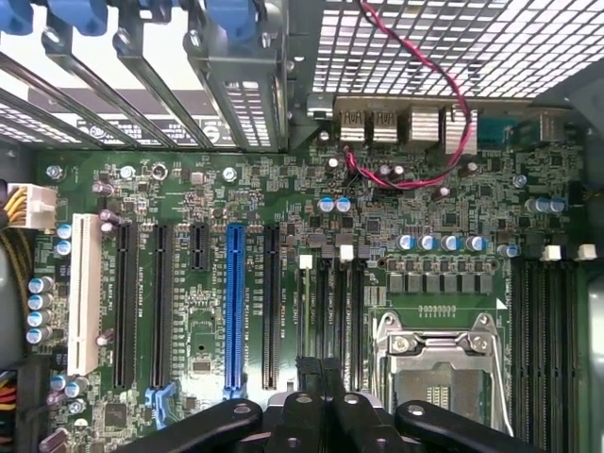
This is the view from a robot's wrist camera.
[INFO] larger camera distance the surface at x=44, y=89 or the surface at x=533, y=338: surface at x=533, y=338
[INFO] camera depth of the processor socket @ x=436, y=366 (millimetres): 212
[INFO] straight-line distance the motherboard @ x=188, y=188 to the surface at x=44, y=89 (millimetres): 91
